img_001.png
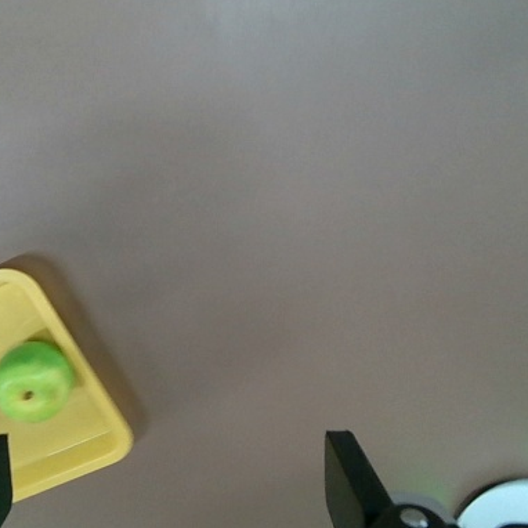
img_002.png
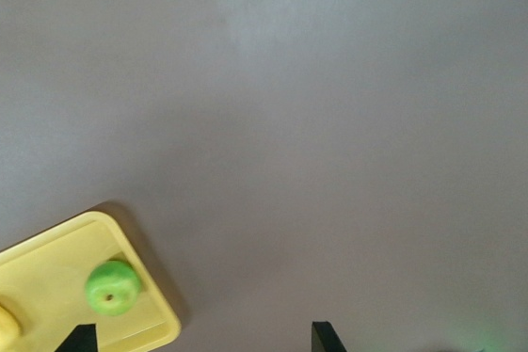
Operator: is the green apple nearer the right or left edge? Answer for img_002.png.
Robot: left
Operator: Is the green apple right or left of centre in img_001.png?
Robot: left
